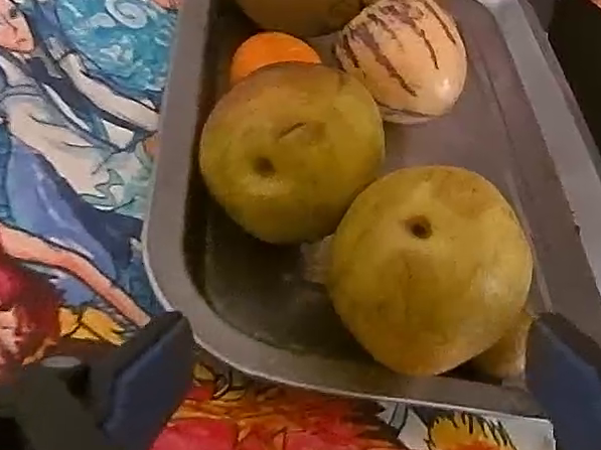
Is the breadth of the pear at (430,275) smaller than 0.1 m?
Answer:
Yep
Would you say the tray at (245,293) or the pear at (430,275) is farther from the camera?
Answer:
The tray
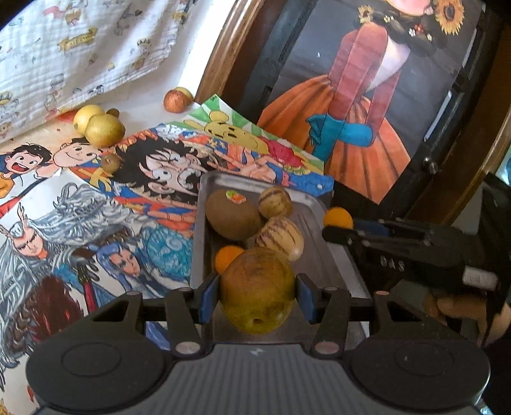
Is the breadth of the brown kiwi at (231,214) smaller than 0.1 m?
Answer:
Yep
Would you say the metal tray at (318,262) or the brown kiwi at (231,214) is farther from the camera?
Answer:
The metal tray
